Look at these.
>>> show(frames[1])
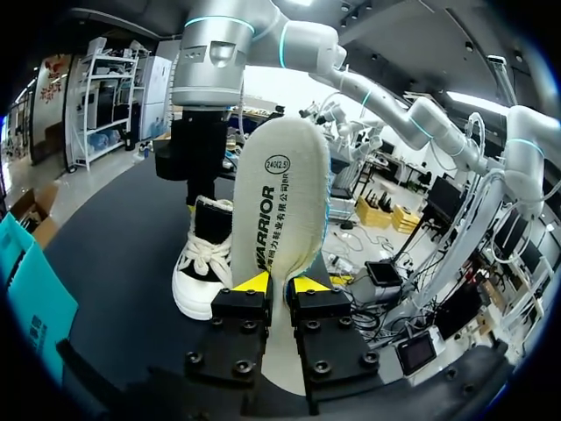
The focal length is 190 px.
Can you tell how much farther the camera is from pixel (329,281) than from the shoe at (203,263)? Roughly 4.6 in.
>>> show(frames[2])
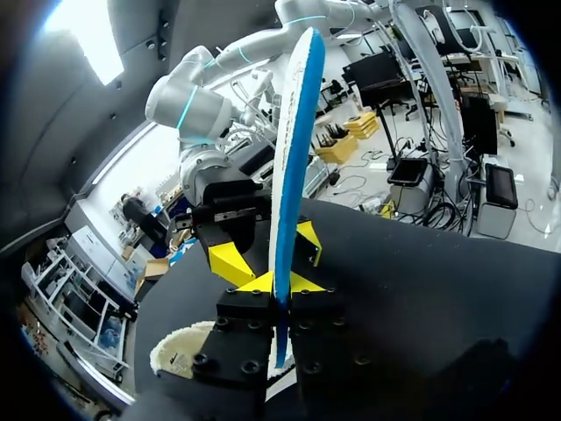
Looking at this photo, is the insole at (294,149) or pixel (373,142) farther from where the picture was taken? Pixel (373,142).
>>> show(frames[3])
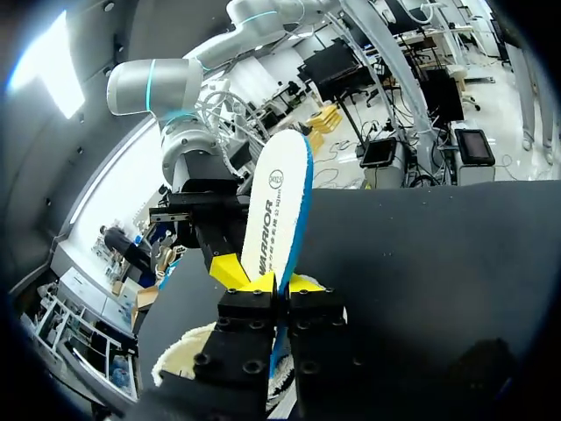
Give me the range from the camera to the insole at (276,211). Roughly 4.2 in.
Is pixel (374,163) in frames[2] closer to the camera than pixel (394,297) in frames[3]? No.
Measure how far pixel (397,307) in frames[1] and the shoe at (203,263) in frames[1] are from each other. Roughly 46.1 in.
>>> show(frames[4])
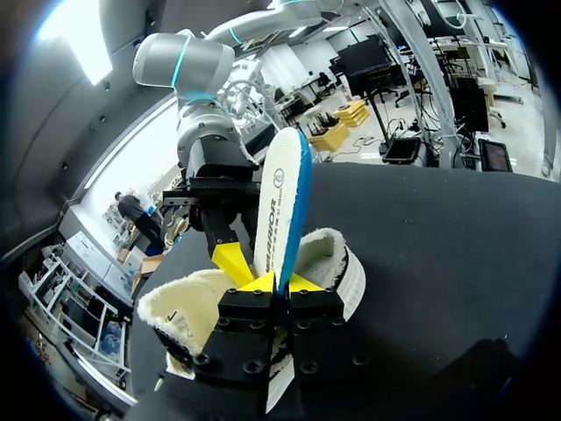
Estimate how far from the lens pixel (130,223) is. Roughly 135.7 in.
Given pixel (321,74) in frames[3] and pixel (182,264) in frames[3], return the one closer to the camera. Pixel (182,264) in frames[3].
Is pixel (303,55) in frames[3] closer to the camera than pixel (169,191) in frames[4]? No.
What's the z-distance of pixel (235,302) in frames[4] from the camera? Roughly 3.0 in.
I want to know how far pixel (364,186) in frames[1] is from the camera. Roughly 95.6 in.
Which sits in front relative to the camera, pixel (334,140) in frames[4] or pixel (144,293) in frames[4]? Pixel (144,293) in frames[4].
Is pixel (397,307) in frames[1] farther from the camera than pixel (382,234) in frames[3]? Yes.
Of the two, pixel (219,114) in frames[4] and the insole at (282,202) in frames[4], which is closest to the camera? The insole at (282,202) in frames[4].
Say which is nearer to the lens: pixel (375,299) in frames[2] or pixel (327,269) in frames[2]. Pixel (375,299) in frames[2].
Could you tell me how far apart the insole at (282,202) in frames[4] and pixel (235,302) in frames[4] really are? Roughly 2.3 in.
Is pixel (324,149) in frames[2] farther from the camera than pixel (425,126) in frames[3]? Yes.
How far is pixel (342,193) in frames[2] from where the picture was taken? Roughly 67.1 in.
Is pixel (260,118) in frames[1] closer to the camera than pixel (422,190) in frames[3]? No.
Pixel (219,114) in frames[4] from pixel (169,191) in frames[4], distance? Roughly 5.9 in.
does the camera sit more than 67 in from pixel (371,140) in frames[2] Yes.
